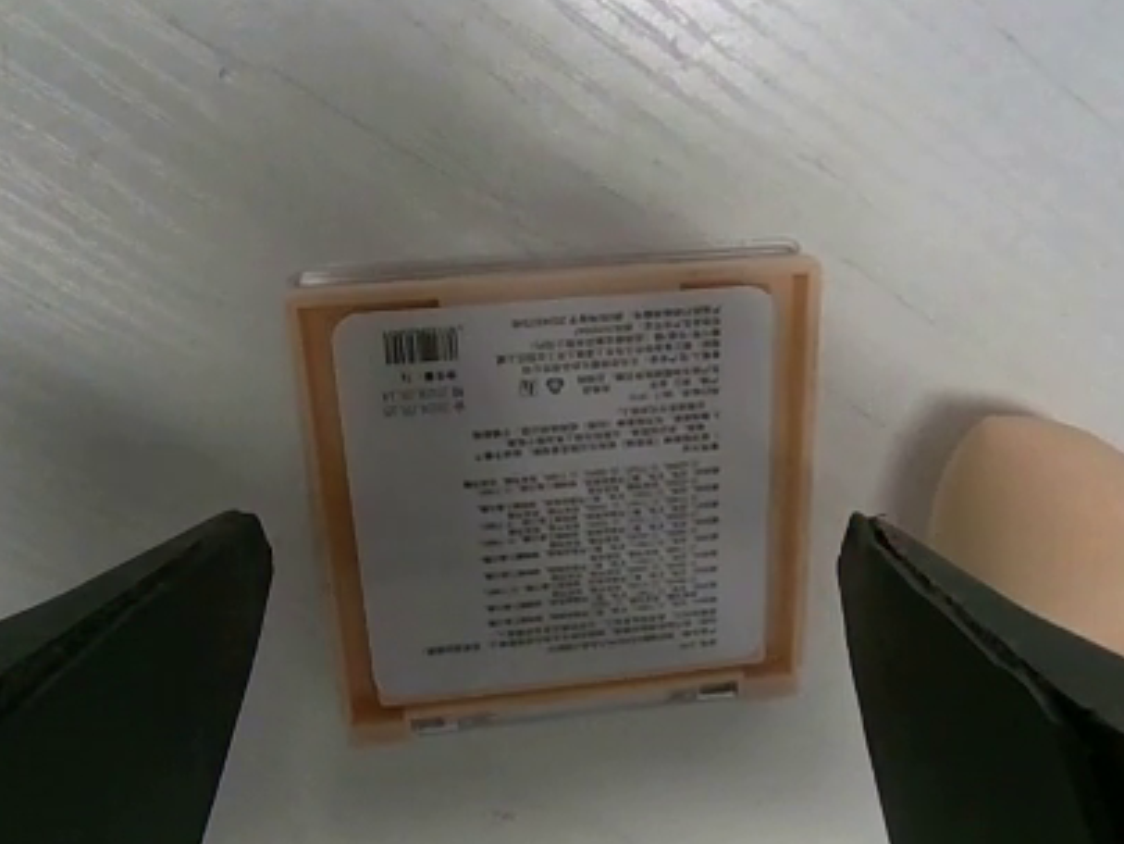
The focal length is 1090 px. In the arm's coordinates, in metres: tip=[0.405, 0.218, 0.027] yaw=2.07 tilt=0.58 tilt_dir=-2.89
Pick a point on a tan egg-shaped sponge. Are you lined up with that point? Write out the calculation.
Tan egg-shaped sponge: at (1044, 509)
Where the gripper would land: (548, 533)
Gap right in the picture ≈ 0.066 m
Gap up in the picture ≈ 0.006 m
Picture right, in the arm's axes = (cos(yaw), sin(yaw)) = (cos(2.07), sin(2.07)) = (-0.479, 0.878)
Picture up, in the arm's axes = (-sin(yaw), cos(yaw)) = (-0.878, -0.479)
Move = gap right * picture right + gap up * picture up = 0.066 * (-0.479, 0.878) + 0.006 * (-0.878, -0.479) = (-0.037, 0.055) m
Goal = tip + move = (0.405, 0.218) + (-0.037, 0.055) = (0.368, 0.273) m
Distance to move = sqrt((-0.037)^2 + 0.055^2) = 0.066 m
Lined up (within 0.02 m)? 0.066 >= 0.02, so no
